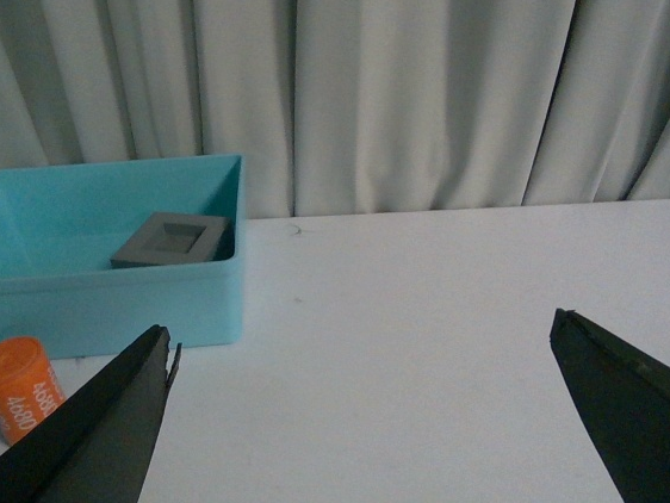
Side offset from my fingertips to the orange cylinder at (12,374) in cm? Left by 21.0 centimeters
Gripper frame: the orange cylinder at (12,374)'s up/down offset from the tool axis in cm? Down by 18.4 centimeters
What is the projected distance from the fingertips to the orange cylinder at (12,374) along the approach direction in cm? 15.2 centimeters
